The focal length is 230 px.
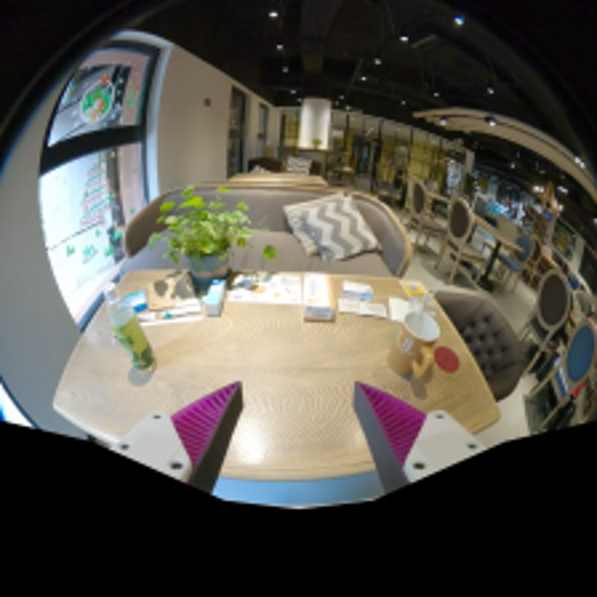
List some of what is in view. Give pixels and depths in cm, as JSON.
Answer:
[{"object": "green bottle", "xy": [131, 337], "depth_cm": 36.3}, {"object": "grey sofa", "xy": [270, 249], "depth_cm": 72.2}, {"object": "cup", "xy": [419, 323], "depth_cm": 48.0}, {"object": "pale wooden table", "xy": [281, 361], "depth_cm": 50.1}, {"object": "potted plant", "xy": [206, 241], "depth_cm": 57.0}]

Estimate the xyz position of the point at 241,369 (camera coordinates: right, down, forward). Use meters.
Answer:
(-0.126, 0.154, 0.474)

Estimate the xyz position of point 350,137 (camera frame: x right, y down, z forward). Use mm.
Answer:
(1353, -4288, 5043)

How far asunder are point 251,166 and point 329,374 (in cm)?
414.2

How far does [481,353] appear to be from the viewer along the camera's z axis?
80.6 centimetres

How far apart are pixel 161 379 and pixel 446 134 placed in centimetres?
710.6

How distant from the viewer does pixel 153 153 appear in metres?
1.30

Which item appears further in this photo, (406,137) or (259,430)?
(406,137)

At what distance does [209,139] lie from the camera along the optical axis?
224.2 centimetres

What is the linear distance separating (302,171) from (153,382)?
13.119 feet

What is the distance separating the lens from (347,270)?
128.4 cm

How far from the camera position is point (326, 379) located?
47.0 cm

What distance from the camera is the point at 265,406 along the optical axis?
0.41m

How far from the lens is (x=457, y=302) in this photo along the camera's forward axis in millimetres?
940

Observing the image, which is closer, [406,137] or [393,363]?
[393,363]

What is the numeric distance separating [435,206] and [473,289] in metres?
3.14

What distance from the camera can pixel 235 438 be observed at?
1.139 feet

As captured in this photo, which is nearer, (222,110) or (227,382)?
(227,382)
